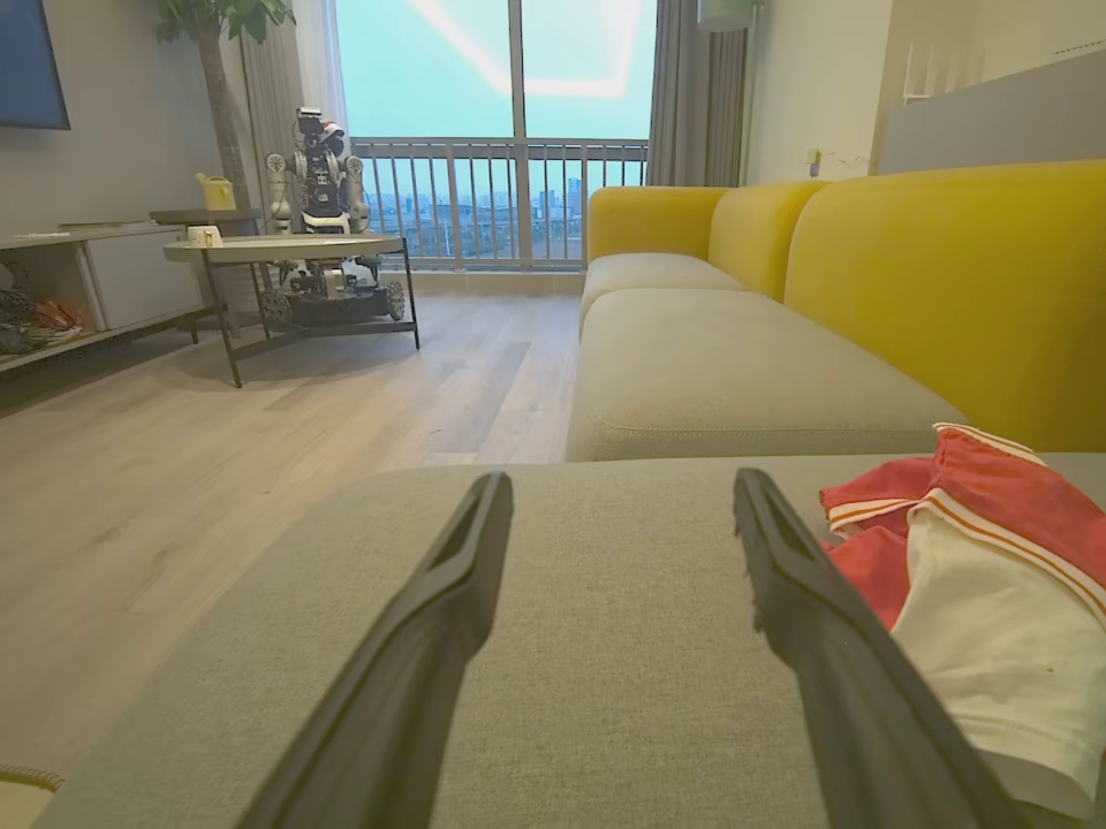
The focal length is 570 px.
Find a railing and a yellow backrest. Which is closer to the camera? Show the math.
Railing: pixel (477, 217), depth ≈ 400.1 cm
Yellow backrest: pixel (1066, 289), depth ≈ 68.8 cm
Depths: 68.8 < 400.1
Answer: yellow backrest
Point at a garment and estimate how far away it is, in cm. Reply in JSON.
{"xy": [1020, 588], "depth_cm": 25.5}
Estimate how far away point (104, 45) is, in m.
2.306
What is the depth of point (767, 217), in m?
1.910
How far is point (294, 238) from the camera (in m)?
2.180
